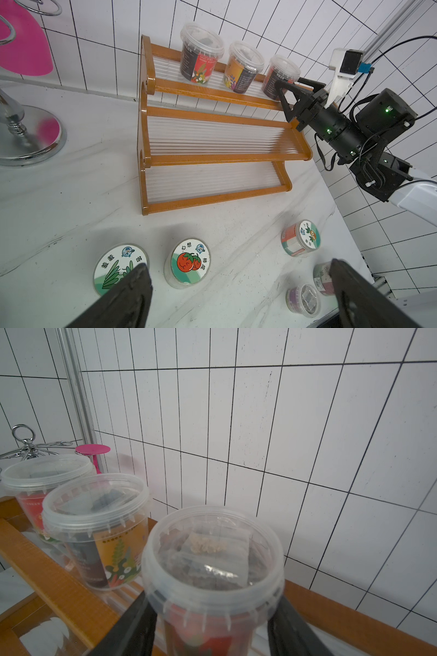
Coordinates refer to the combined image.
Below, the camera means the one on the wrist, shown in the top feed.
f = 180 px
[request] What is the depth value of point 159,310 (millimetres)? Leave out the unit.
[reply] 379
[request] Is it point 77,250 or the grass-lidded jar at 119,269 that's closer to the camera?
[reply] grass-lidded jar at 119,269
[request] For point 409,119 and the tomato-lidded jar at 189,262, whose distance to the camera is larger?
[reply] tomato-lidded jar at 189,262
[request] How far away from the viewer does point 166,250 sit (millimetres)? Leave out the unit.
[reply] 437
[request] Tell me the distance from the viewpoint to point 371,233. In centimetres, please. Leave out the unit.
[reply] 67
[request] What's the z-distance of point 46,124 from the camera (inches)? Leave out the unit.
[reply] 19
